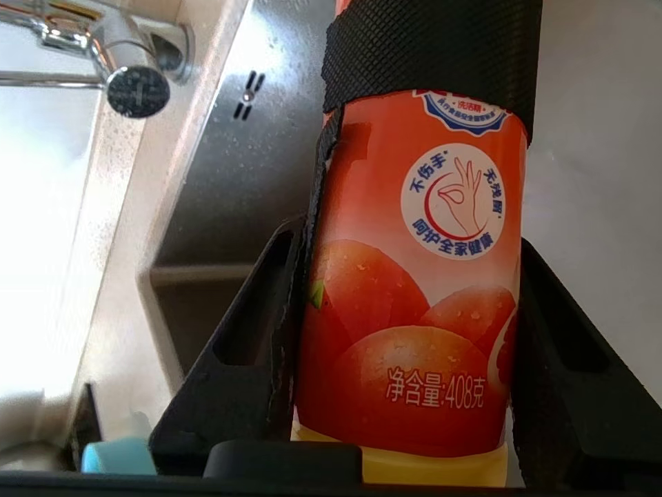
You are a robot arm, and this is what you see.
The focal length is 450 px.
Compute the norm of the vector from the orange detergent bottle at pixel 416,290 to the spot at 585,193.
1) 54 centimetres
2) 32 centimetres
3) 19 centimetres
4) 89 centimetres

2

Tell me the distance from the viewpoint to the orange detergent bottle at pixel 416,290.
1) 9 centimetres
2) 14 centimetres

1

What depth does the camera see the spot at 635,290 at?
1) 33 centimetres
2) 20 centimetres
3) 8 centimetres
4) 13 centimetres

1

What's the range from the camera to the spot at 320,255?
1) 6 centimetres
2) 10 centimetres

2

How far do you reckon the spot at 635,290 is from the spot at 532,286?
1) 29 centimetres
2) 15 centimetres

1

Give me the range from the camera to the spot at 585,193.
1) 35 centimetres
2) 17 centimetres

1

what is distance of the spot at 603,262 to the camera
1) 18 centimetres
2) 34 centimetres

2

